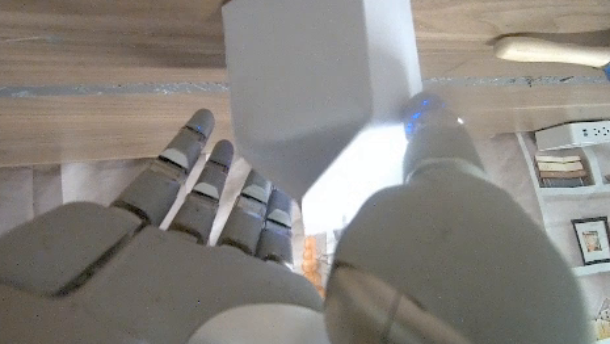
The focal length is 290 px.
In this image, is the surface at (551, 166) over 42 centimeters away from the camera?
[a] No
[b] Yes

[b] Yes

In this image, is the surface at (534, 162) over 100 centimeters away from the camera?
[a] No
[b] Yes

[a] No

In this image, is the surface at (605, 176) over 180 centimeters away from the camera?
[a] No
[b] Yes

[a] No

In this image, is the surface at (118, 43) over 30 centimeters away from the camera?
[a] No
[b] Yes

[a] No

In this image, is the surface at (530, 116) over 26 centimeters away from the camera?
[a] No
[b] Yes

[b] Yes

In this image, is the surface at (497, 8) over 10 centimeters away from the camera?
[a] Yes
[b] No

[a] Yes

